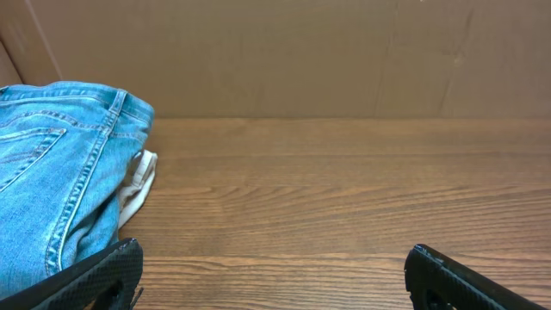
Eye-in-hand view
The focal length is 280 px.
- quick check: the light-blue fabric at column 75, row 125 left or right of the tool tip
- Left.
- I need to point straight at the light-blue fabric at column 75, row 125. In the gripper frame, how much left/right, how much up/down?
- Left by 241 millimetres; down by 42 millimetres.
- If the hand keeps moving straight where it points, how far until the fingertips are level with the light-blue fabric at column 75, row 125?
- 243 millimetres.
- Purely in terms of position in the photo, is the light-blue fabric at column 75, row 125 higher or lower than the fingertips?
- Higher.
